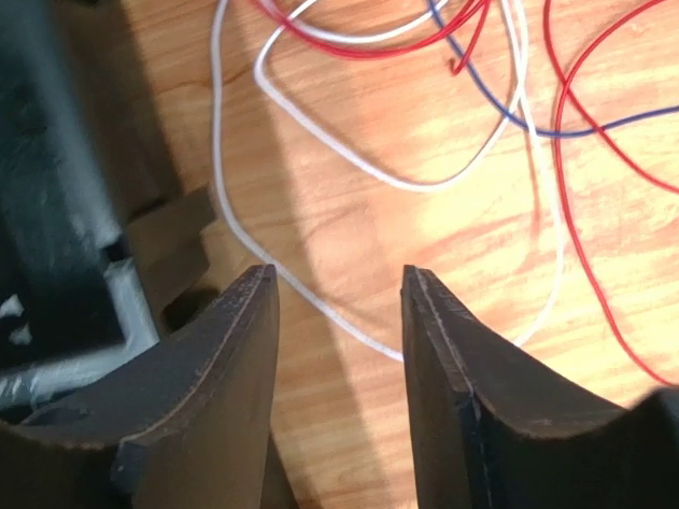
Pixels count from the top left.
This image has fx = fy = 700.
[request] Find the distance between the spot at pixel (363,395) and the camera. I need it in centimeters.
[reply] about 29.1 centimeters
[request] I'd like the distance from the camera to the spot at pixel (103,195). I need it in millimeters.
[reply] about 189 millimeters
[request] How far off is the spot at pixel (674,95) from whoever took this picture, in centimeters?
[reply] about 24.2 centimeters
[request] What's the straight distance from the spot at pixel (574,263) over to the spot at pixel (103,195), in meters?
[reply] about 0.172 meters
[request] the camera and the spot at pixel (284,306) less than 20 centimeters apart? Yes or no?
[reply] no
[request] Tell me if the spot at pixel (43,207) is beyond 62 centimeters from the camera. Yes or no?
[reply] no
